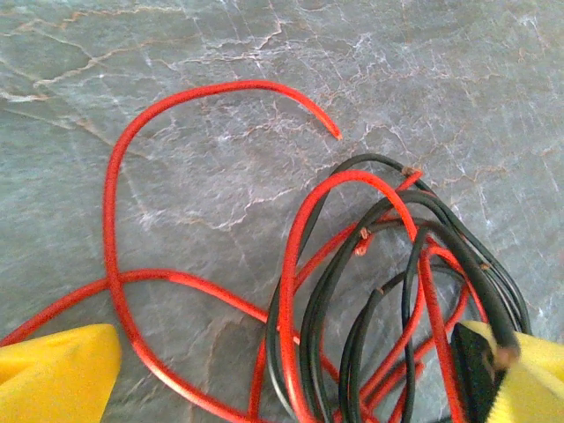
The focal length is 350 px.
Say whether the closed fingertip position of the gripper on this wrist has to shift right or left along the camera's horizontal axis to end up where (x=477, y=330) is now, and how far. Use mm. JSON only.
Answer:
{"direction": "right", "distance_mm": 46}

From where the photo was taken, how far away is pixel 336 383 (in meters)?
0.13

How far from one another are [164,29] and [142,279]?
0.289 ft

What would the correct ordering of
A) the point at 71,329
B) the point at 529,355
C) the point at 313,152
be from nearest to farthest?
the point at 529,355, the point at 71,329, the point at 313,152

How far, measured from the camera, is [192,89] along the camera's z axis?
0.12m

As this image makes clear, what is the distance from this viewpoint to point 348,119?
6.05 inches

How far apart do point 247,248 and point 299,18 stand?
0.10 m

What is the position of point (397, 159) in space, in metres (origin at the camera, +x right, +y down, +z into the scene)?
(0.056, -0.025, 0.162)

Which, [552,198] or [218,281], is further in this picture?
[552,198]

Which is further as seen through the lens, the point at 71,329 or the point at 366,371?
the point at 366,371

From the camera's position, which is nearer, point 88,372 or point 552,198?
point 88,372

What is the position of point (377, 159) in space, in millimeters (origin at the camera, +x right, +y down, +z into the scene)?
(44, -23, 153)

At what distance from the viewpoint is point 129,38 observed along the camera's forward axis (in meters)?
0.12

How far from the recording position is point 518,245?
19.1 centimetres

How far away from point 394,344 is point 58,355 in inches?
4.69

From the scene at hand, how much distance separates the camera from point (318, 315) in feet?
0.37

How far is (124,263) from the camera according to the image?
4.09 inches

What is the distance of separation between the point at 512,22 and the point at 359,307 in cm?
23.2

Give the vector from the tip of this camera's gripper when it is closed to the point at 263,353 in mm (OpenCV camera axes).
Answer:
(-6, 13, 22)

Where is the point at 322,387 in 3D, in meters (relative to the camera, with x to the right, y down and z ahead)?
(0.014, 0.056, 0.110)

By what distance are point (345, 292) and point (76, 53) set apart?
0.409ft

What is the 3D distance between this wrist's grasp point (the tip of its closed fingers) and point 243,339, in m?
0.03

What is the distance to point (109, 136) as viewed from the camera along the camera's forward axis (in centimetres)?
10.9

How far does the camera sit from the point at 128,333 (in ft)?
0.33

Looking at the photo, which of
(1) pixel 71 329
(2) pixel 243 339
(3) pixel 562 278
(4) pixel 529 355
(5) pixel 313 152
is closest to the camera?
(4) pixel 529 355

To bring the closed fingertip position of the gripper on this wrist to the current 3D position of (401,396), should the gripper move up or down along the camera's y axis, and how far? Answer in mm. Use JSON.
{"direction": "down", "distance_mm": 37}

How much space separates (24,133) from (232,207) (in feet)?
0.21
